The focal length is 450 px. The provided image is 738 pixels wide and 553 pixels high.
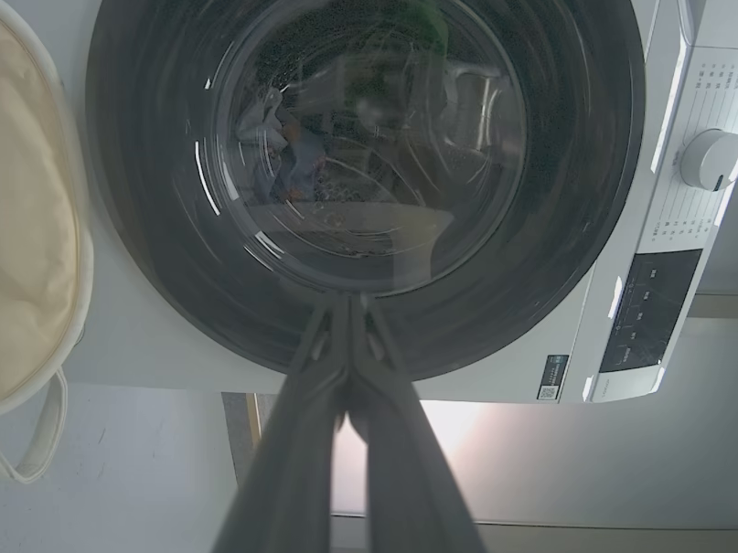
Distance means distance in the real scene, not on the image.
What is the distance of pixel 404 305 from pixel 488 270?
9.1cm

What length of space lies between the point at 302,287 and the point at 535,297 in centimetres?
23.4

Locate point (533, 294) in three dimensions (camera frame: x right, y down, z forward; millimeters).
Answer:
(162, 18, 450)

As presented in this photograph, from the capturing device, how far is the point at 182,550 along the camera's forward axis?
120.2 cm

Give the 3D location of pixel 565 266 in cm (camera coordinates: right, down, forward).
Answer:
(19.0, -1.0, 44.0)

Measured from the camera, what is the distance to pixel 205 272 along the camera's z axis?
1.464 ft

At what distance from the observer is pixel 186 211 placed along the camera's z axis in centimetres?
42.7

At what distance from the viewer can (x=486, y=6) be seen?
1.214 ft

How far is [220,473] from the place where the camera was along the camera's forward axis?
56.35 inches

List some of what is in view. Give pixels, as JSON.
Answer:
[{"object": "clothes", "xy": [293, 161]}]

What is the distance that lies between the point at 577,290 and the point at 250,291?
0.34 metres

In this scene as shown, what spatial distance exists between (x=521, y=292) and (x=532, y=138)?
0.15m

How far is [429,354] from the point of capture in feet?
1.49

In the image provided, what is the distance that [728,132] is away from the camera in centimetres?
42.7

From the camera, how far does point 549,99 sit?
397 millimetres
